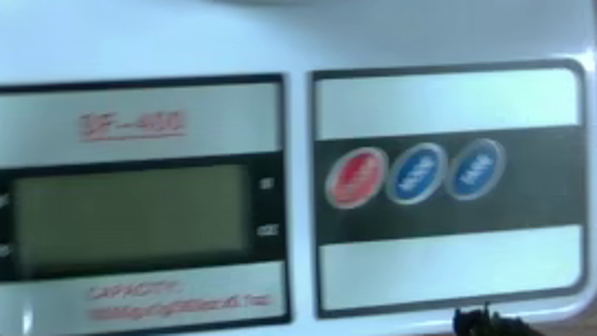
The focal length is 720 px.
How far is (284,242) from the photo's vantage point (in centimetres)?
16.2

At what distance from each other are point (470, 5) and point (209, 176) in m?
0.072

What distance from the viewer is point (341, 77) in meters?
0.162

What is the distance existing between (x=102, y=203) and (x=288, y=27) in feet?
0.182

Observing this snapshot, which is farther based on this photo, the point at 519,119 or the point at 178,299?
the point at 519,119

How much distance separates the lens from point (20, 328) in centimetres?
14.4

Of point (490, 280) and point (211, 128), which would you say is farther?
point (490, 280)

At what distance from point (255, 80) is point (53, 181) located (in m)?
0.048

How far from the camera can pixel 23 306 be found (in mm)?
144

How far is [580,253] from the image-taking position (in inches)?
7.38

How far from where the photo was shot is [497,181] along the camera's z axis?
17.8 centimetres

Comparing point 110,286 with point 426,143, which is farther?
point 426,143

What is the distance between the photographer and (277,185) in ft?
0.526

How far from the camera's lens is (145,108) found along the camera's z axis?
14.8 centimetres

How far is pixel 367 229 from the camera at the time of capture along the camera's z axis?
0.169 metres

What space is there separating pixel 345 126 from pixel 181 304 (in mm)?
53

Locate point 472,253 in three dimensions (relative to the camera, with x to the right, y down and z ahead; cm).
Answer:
(3.9, 1.9, 17.8)

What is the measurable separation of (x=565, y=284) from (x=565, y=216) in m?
0.016

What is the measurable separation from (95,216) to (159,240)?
1.5cm

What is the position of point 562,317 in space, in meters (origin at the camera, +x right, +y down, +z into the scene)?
(0.061, 0.035, 0.189)

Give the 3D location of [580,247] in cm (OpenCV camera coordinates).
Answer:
(6.4, 1.8, 18.7)
